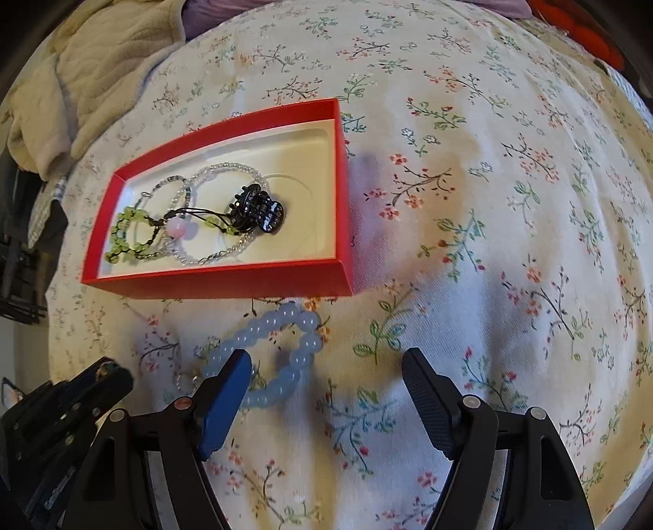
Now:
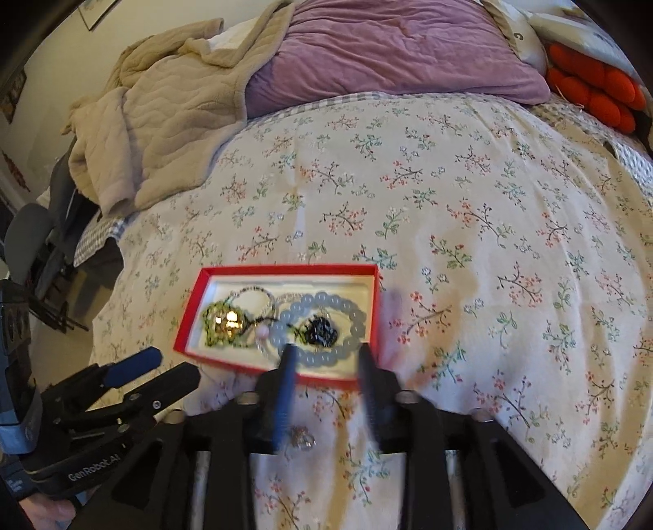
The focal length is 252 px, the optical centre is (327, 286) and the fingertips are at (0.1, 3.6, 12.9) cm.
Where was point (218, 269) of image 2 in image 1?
[130, 166]
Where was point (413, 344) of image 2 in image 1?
[404, 218]
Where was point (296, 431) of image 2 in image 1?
[250, 379]
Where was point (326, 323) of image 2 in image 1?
[264, 193]
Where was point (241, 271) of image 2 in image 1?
[155, 158]
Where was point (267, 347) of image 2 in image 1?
[181, 247]
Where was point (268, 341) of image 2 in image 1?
[182, 239]
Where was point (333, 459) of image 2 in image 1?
[307, 406]
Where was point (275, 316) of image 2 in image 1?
[192, 203]
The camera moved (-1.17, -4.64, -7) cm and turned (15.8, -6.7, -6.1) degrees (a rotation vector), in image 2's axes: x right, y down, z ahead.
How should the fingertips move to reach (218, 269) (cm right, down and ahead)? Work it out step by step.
Same point in image 1: (130, 166)
Lens distortion: too large to triangulate
Estimated depth ≈ 23.8 cm
Right of the camera ≈ -11.0 cm
Down from the camera ≈ -1.7 cm
From the fingertips = (right, down, depth) − fingertips = (-11.0, -1.7, 23.8) − (0.1, 3.6, 12.9) = (-11.1, -5.3, 10.9) cm
Between the fingers? no
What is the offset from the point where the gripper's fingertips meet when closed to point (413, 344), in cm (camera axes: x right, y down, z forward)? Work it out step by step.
Same point in image 1: (404, 218)
Lens distortion: too large to triangulate
Estimated depth ≈ 20.8 cm
Right of the camera ≈ 7.5 cm
Down from the camera ≈ 5.1 cm
From the fingertips = (right, down, depth) − fingertips = (7.5, 5.1, 20.8) − (0.1, 3.6, 12.9) = (7.4, 1.5, 7.9) cm
Between the fingers? no
